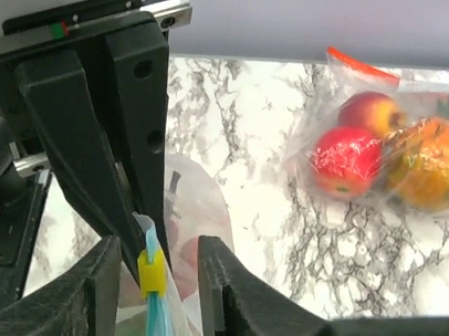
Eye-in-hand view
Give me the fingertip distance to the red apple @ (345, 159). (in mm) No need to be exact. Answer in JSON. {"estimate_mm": 380}
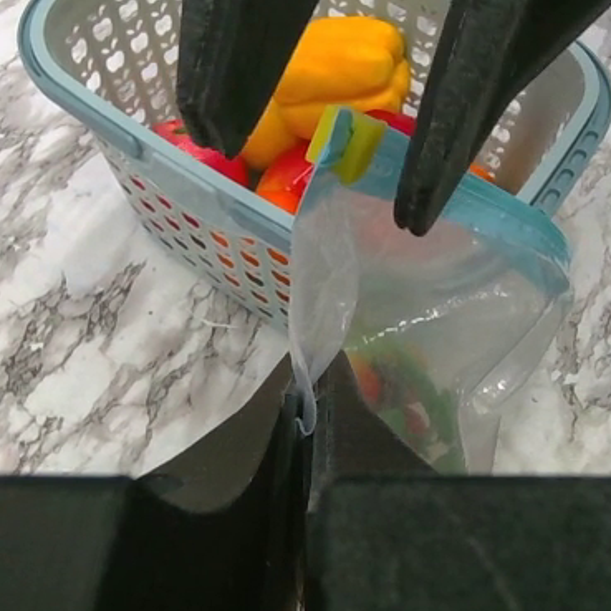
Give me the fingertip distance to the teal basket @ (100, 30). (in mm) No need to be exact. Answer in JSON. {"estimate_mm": 327}
